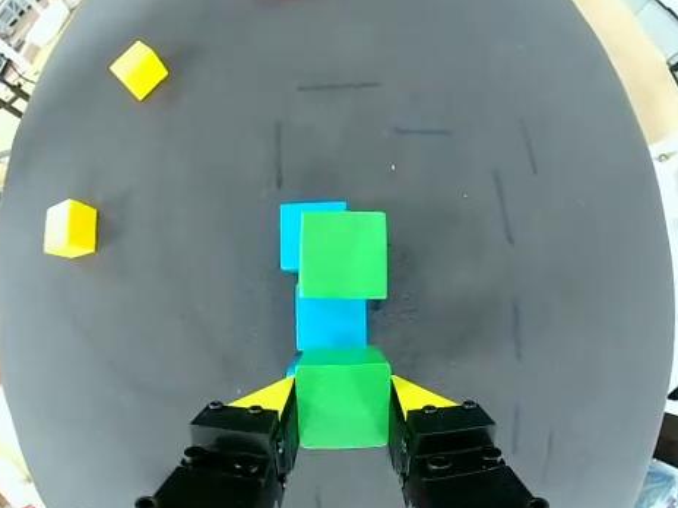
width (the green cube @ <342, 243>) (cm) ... 3
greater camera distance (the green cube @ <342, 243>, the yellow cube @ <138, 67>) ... yellow cube
